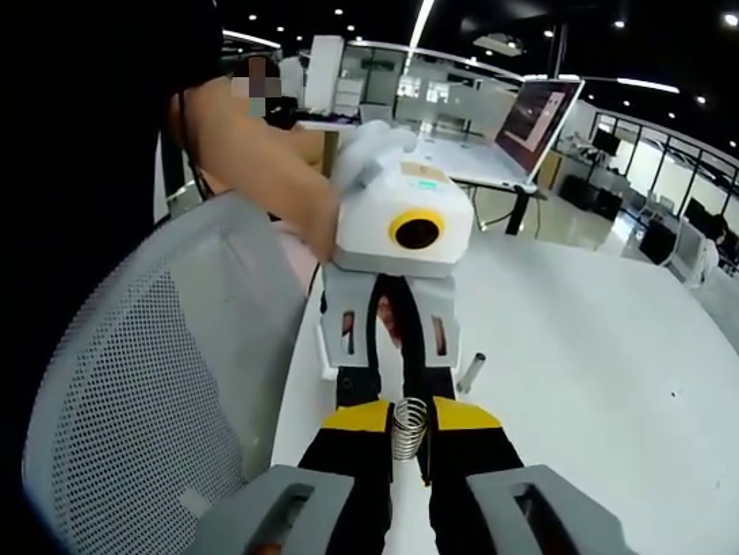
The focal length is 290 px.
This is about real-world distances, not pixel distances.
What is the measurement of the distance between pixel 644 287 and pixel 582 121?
19.225 feet

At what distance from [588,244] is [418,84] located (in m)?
4.043

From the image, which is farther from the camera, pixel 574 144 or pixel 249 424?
pixel 574 144

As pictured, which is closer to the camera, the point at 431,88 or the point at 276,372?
the point at 276,372

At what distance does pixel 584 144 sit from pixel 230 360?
18.366ft

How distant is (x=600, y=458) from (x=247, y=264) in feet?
1.500

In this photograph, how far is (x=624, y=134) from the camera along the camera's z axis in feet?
11.193

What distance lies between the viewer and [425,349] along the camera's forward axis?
159 mm

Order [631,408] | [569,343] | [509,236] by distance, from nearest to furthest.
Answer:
[631,408] < [569,343] < [509,236]

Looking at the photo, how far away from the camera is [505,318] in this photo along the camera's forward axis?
0.390 m

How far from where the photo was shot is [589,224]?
10.829 ft

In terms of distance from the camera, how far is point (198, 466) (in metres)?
0.160

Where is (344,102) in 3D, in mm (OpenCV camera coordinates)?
(-542, -3208, 4562)

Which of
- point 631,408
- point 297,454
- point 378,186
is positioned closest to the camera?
point 378,186

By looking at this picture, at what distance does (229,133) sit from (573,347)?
519 millimetres

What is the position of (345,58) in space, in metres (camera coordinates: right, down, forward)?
(-0.577, -4.081, 4.229)

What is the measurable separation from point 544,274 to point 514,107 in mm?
483

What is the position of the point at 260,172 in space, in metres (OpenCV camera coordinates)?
(-0.099, -0.093, 0.232)

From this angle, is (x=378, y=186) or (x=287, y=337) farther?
(x=287, y=337)

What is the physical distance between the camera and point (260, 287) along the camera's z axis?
12.05 inches

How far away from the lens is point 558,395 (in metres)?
0.276

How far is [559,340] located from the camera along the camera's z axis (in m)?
0.356

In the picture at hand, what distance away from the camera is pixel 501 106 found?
13.963 ft
